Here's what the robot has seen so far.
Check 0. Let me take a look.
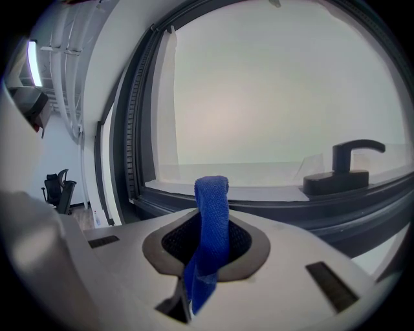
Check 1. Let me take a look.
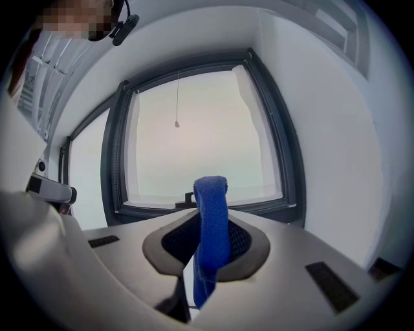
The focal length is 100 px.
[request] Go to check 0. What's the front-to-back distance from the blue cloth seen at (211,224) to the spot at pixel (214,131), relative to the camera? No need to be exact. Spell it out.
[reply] one hundred seven millimetres
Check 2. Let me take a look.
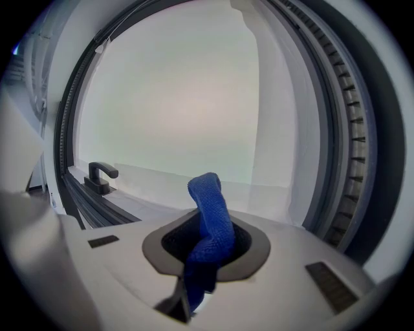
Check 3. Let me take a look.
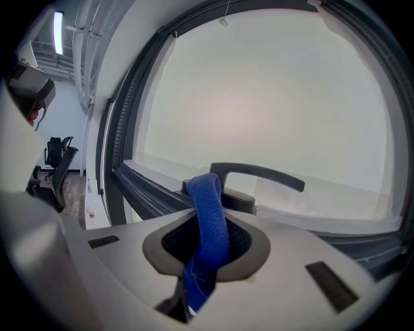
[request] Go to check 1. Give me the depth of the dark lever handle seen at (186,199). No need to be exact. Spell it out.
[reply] three hundred eighty millimetres
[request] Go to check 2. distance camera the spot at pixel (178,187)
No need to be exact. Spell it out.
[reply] one hundred twenty-five millimetres
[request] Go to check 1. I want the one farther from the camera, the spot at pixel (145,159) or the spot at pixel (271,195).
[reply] the spot at pixel (145,159)
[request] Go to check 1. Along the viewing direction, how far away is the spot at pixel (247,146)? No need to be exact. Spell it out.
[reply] three hundred ninety-five millimetres
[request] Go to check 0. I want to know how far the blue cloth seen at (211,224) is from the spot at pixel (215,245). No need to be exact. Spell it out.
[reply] nineteen millimetres
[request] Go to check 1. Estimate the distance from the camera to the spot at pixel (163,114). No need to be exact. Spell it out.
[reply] four hundred seventy-two millimetres
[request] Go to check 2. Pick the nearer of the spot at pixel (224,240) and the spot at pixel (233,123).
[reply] the spot at pixel (224,240)
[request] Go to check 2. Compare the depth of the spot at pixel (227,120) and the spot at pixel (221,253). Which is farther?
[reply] the spot at pixel (227,120)
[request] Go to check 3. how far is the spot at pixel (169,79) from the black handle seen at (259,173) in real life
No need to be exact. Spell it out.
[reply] three hundred ninety-two millimetres
